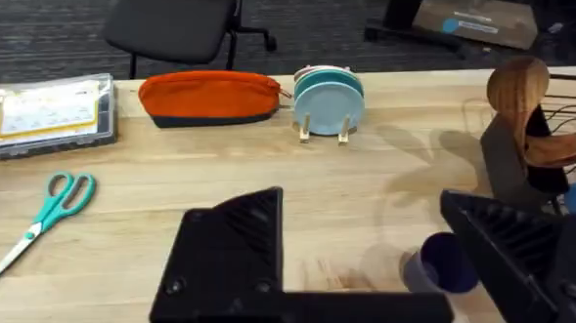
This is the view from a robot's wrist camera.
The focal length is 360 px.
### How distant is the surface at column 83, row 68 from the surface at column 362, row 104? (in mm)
1702 mm

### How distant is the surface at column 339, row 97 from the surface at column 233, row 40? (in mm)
1172 mm

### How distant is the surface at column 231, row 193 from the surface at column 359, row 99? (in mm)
255 mm

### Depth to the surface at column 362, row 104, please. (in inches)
22.3 in

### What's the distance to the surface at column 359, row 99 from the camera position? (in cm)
55.7 cm

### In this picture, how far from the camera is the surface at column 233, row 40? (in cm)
159.5 cm

